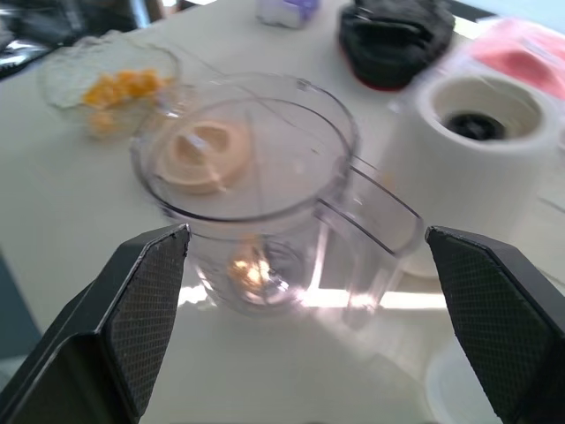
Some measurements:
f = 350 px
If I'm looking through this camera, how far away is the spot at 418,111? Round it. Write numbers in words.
Twenty-six centimetres.
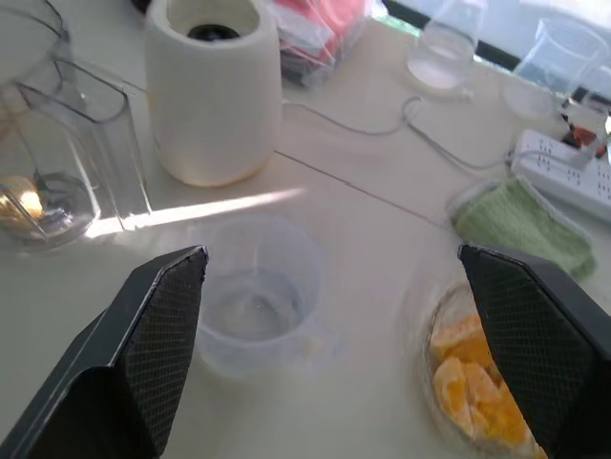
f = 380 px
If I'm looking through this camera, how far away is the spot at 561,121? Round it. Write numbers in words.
Fifty-seven centimetres.
